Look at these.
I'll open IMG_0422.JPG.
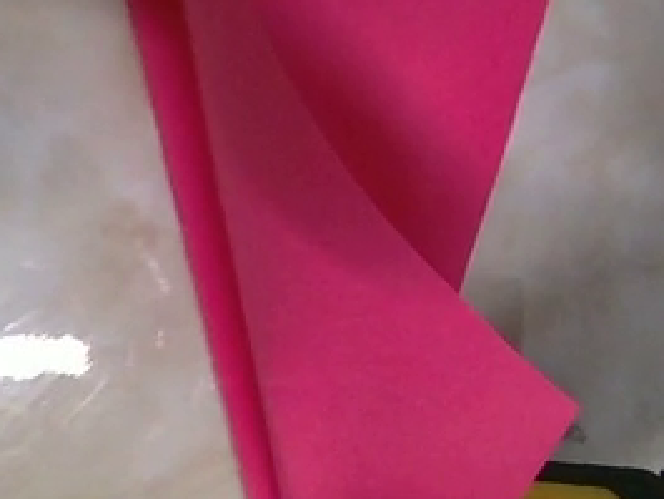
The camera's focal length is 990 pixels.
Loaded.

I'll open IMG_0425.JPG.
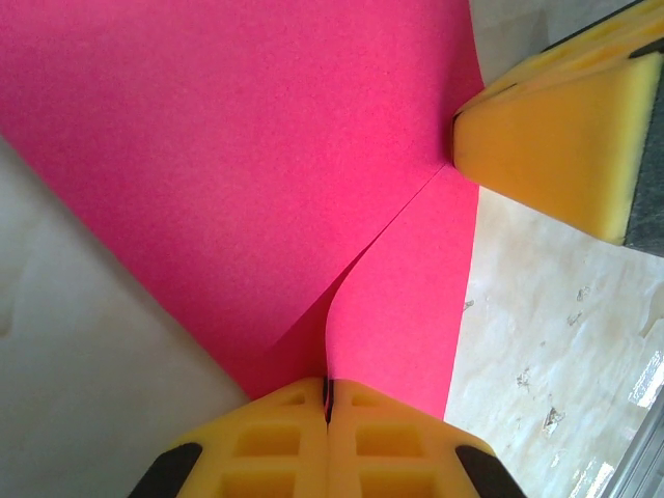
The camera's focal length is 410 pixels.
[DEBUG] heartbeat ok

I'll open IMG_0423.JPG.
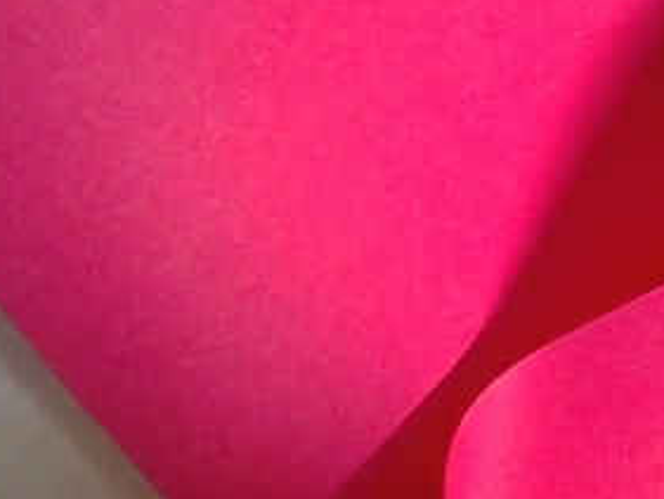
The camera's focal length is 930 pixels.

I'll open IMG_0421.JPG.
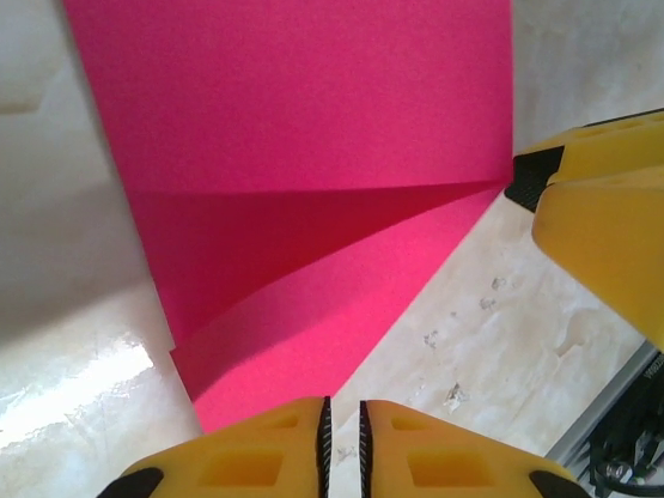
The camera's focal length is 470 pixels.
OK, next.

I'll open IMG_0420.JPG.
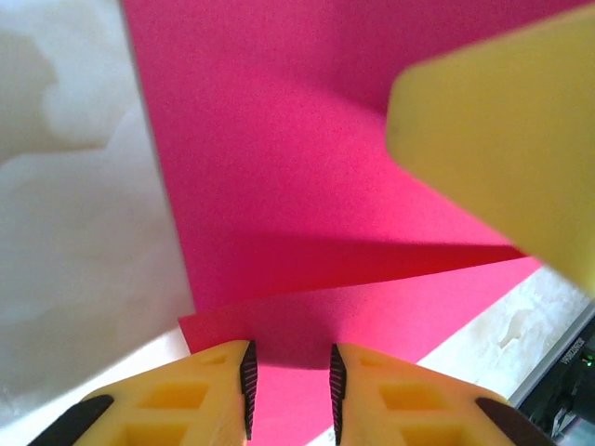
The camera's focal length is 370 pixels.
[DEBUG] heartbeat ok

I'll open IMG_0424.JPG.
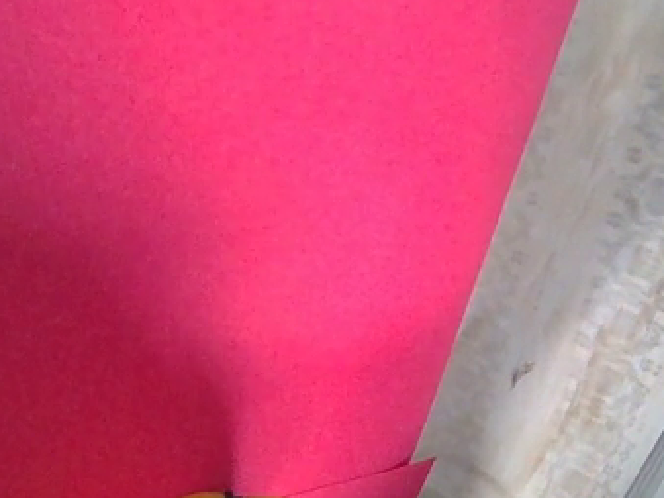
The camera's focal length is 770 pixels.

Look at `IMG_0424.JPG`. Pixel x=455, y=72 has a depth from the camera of 10.9cm.
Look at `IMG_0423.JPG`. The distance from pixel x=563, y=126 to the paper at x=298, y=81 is 2.8cm.
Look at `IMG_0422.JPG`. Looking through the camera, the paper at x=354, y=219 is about 13.5cm away.
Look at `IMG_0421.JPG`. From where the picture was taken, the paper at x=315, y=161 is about 13.9cm away.
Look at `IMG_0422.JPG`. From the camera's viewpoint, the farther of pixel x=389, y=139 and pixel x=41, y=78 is pixel x=389, y=139.
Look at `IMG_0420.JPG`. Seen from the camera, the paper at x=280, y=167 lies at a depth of 9.9cm.
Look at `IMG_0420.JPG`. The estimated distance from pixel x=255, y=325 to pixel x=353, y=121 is 6.6cm.
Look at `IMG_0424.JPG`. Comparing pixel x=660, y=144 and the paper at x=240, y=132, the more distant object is pixel x=660, y=144.
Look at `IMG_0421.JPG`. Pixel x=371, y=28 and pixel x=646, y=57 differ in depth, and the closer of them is pixel x=371, y=28.
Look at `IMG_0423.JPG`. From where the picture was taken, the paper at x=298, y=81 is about 7.8cm away.
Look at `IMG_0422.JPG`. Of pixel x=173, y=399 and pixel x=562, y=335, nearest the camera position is pixel x=173, y=399.
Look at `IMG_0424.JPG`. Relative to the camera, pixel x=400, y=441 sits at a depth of 13.6cm.
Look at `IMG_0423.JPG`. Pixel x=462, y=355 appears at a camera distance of 8.9cm.
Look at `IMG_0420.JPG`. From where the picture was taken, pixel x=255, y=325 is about 10.8cm away.
